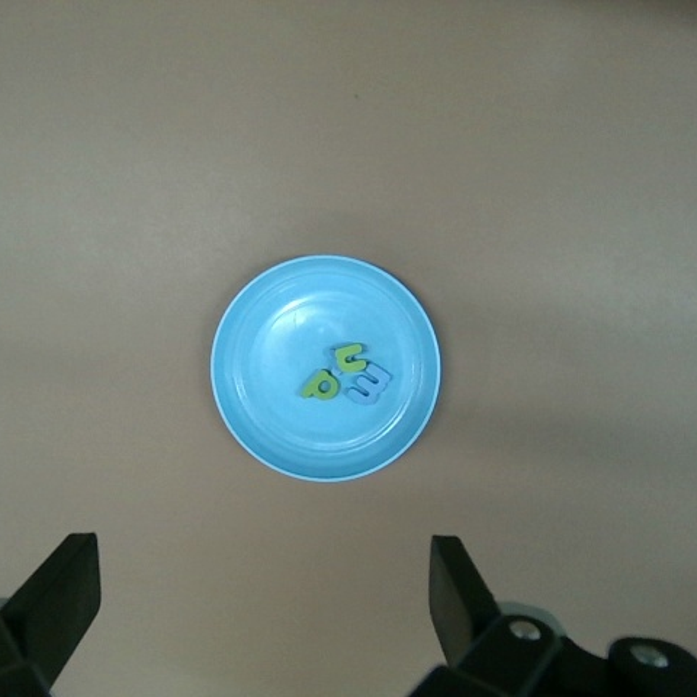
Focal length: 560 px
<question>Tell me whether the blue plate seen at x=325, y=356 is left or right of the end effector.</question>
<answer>right</answer>
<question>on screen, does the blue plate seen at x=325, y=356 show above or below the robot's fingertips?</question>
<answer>above</answer>
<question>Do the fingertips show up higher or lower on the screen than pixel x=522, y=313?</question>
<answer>lower</answer>
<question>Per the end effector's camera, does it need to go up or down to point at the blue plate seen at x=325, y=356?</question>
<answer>up</answer>
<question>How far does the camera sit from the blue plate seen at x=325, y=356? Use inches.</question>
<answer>19.9 in</answer>
